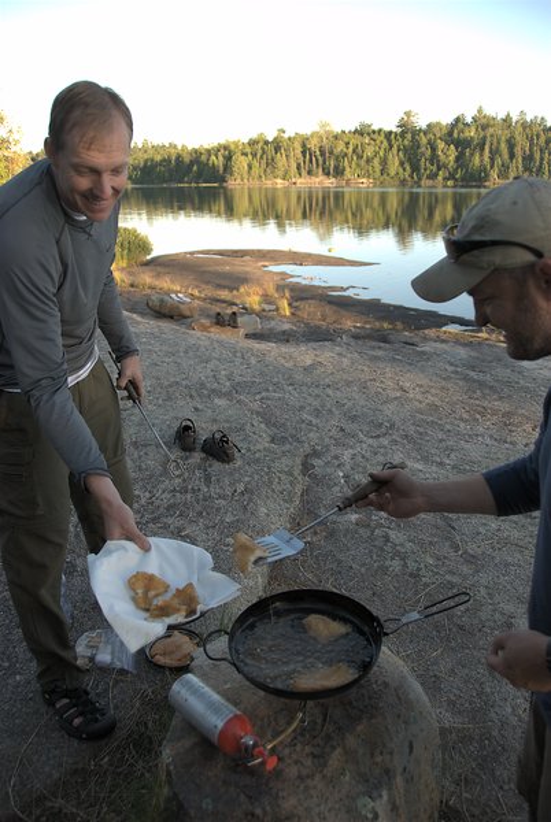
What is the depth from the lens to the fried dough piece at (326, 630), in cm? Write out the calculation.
Edge pixels: (303, 620), (345, 635)
Physical span parallel to the image plane ≈ 16.2 cm
Span in pixels = √((345 - 303)² + (635 - 620)²) = 45 px
Focal length ≈ 620 px
Distance = focal length · physical span / span in pixels = 620 · 16.2 / 45 = 223.2 cm
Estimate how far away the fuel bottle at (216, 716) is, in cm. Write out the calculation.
Edge pixels: (172, 684), (275, 767)
Physical span parallel to the image plane ≈ 39.5 cm
Span in pixels = √((275 - 172)² + (767 - 684)²) = 132 px
Distance = focal length · physical span / span in pixels = 620 · 39.5 / 132 = 185.5 cm
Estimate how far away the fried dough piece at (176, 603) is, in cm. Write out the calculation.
Edge pixels: (149, 615), (197, 593)
Physical span parallel to the image plane ≈ 20.3 cm
Span in pixels = √((197 - 149)² + (615 - 593)²) = 53 px
Distance = focal length · physical span / span in pixels = 620 · 20.3 / 53 = 237.5 cm
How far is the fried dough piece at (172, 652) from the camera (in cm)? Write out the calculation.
Edge pixels: (147, 650), (197, 650)
Physical span parallel to the image plane ≈ 24.2 cm
Span in pixels = 197 - 147 = 50 px
Distance = focal length · physical span / span in pixels = 620 · 24.2 / 50 = 300.1 cm
